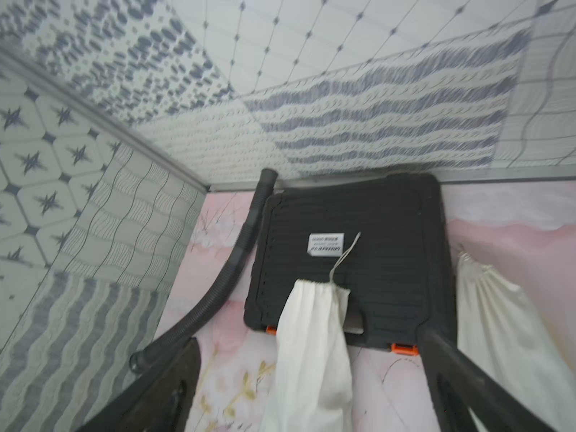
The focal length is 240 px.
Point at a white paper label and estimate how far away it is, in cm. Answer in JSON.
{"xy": [324, 245], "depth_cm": 45.4}
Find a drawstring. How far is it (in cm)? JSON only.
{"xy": [346, 252], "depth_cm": 42.4}
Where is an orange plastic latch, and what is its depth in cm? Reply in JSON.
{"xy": [404, 350], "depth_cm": 34.9}
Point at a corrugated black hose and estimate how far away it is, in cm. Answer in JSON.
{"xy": [221, 293], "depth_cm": 57.1}
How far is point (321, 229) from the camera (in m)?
0.47
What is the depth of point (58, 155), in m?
0.53
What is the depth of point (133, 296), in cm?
66.0
